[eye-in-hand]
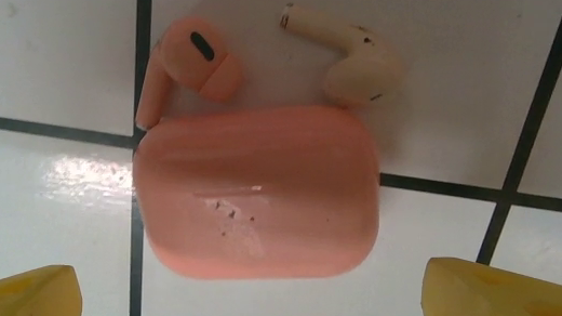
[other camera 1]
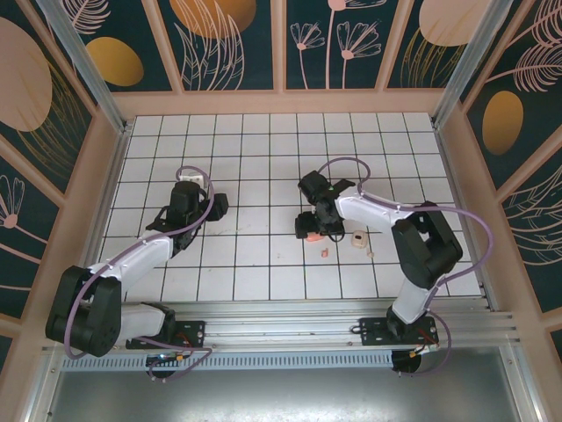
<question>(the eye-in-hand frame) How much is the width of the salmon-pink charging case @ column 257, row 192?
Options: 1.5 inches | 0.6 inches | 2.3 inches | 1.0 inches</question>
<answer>2.3 inches</answer>
